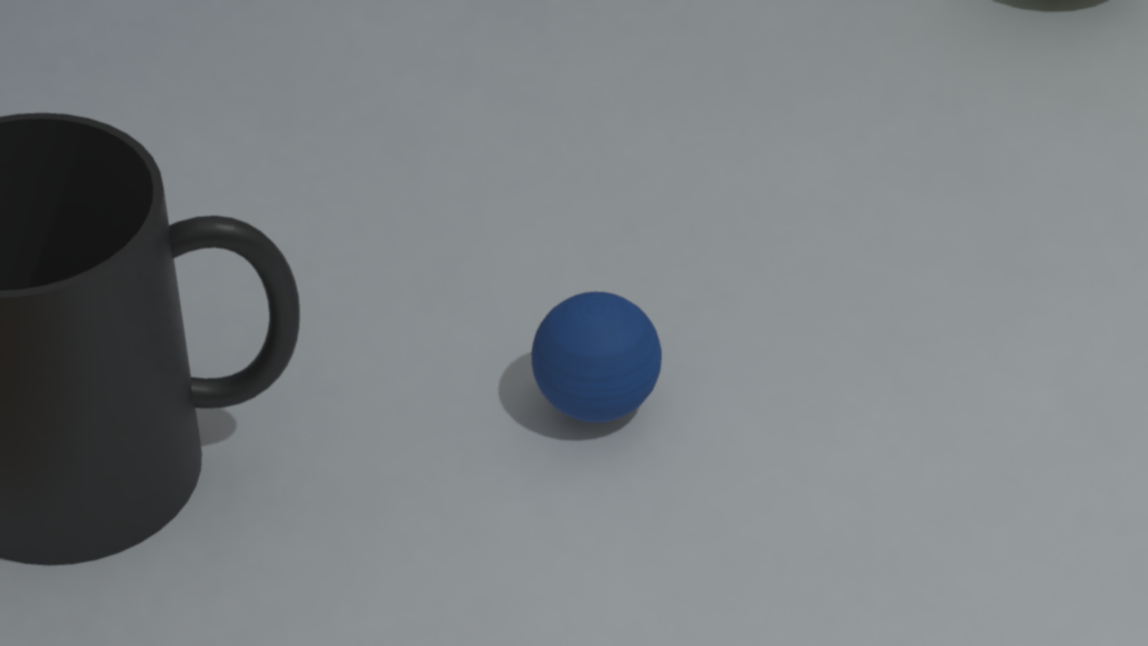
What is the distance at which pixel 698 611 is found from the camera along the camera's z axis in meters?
0.838

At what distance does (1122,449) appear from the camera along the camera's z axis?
0.888 metres

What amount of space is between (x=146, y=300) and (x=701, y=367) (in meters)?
0.203

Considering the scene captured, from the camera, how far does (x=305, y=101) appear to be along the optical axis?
102.7 centimetres

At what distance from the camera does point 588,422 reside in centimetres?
89.1

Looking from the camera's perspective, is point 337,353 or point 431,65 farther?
point 431,65

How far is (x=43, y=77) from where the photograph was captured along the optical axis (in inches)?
40.93

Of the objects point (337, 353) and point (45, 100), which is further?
point (45, 100)

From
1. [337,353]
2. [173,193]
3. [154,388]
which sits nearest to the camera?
[154,388]

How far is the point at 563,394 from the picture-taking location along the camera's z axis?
2.877 ft

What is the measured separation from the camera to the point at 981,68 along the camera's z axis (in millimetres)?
1038

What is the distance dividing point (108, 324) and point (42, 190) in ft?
0.257

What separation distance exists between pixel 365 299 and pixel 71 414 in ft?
0.516

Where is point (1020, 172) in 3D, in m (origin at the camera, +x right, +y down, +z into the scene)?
(0.163, -0.055, 0.992)

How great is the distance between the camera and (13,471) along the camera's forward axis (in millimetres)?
826

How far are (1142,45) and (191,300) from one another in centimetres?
37.9

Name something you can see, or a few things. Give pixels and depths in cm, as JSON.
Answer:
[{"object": "ball", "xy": [596, 356], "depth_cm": 87.0}]

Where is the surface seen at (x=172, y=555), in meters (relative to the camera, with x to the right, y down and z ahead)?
(-0.126, 0.073, 0.857)
